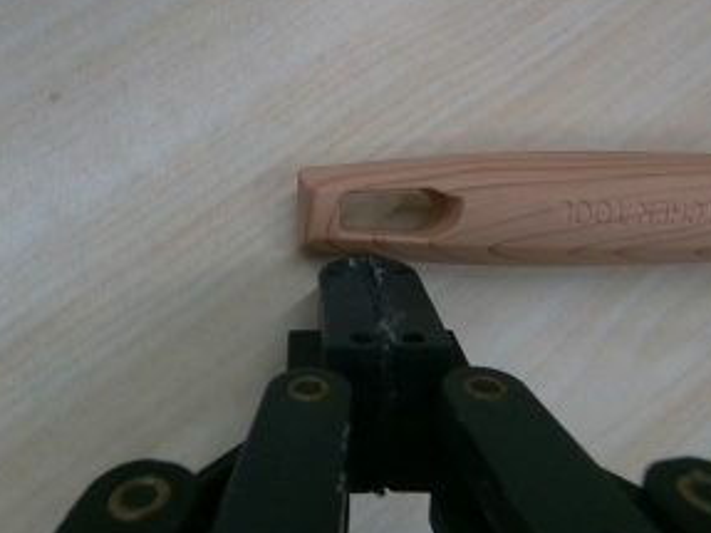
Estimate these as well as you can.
How much distance separates the camera from the handle at (588, 209)? Answer in cm. Answer in JSON.
Answer:
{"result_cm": 11.3}
